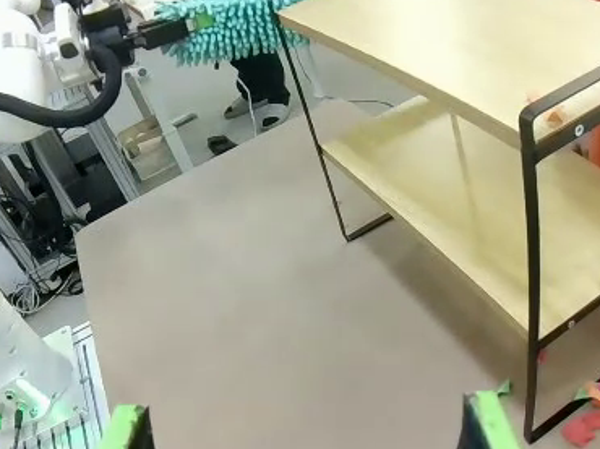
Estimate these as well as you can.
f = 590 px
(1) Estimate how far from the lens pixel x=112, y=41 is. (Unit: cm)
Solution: 74.0 centimetres
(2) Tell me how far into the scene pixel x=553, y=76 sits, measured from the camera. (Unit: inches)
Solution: 14.1 inches
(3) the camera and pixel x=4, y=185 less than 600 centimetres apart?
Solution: yes
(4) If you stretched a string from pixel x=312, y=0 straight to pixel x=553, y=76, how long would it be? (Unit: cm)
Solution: 33.3 centimetres
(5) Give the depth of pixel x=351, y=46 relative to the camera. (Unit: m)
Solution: 0.484 metres
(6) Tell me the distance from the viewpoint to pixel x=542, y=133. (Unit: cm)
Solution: 31.5 centimetres
